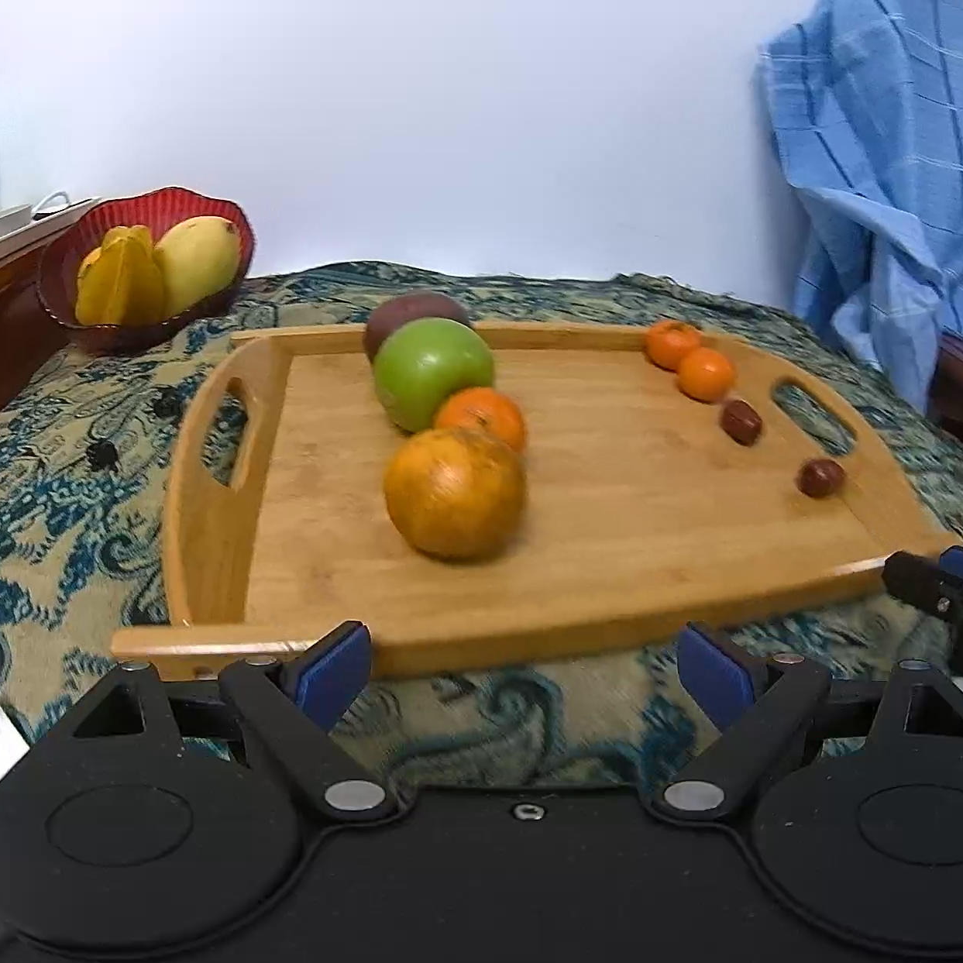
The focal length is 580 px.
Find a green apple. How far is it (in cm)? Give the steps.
Pixel: (434, 358)
Endpoints: (380, 400), (477, 334)
Span in the image = √((477 - 380)² + (400 - 334)²) = 117 px
Actual span ≈ 5.6 cm
Distance from the camera = focal length · actual span / span in the image = 580 · 5.6 / 117 = 27.8 cm
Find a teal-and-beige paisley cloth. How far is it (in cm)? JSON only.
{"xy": [37, 543], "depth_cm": 20.6}
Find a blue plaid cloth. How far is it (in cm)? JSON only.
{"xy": [902, 120], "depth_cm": 51.2}
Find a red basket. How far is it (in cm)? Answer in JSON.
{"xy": [163, 208], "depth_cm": 45.9}
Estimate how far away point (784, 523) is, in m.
0.268
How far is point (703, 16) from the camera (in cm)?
54.5
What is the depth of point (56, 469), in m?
0.248
